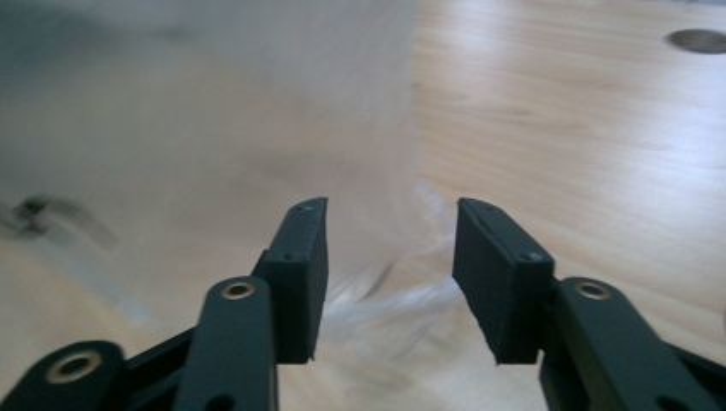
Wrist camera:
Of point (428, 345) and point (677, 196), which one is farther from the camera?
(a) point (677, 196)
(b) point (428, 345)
a
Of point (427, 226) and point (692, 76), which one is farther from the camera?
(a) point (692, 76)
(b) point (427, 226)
a
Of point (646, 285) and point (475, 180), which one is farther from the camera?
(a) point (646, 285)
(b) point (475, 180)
b
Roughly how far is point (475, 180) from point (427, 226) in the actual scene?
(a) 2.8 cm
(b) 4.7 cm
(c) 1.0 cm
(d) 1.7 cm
b
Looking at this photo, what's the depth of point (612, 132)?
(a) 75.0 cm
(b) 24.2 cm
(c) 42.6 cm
b
